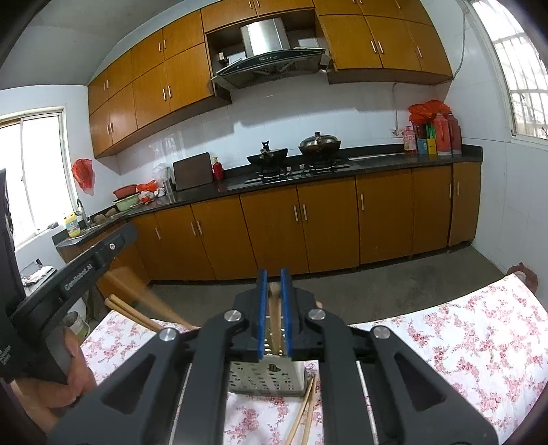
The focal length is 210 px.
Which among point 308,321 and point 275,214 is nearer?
point 308,321

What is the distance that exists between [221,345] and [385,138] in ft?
6.559

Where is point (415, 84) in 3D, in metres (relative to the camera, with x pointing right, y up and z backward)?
(1.356, 1.320, -1.319)

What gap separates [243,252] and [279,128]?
1.091 m

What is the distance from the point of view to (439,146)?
4.034 feet

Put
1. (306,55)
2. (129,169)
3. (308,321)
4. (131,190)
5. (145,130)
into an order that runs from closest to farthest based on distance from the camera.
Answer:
(308,321), (306,55), (145,130), (131,190), (129,169)

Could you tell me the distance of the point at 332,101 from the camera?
1549 mm

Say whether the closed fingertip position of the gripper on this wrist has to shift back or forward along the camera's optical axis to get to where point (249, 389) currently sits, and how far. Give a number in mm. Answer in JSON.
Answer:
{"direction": "forward", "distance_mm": 122}

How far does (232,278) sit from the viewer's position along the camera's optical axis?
5.383 ft

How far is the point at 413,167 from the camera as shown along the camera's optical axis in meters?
1.137

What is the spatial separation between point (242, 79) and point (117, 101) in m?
1.286

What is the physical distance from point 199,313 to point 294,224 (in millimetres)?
946

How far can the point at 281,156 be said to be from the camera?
57.45 inches

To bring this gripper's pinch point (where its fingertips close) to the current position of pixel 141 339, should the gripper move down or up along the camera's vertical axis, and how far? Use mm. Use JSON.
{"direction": "down", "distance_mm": 250}

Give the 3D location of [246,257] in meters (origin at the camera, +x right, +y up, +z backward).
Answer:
(-0.198, -0.249, -1.541)

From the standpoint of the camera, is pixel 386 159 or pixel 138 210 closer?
pixel 386 159

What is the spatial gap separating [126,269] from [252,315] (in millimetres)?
1953

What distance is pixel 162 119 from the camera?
1.492 m

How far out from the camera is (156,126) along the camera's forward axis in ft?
5.236

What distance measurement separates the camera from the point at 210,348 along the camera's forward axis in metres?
0.060

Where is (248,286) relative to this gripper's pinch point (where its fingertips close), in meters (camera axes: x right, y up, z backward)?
(-0.199, -0.467, -1.502)

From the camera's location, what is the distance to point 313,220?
1367 mm

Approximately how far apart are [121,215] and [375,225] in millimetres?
2135

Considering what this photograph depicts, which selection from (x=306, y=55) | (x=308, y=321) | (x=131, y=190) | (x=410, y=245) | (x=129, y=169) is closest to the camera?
(x=308, y=321)

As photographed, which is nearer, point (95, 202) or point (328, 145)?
point (328, 145)

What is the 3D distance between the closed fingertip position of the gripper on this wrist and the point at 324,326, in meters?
0.061

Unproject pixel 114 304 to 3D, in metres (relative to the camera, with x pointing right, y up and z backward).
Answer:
(-0.155, -0.080, -0.151)
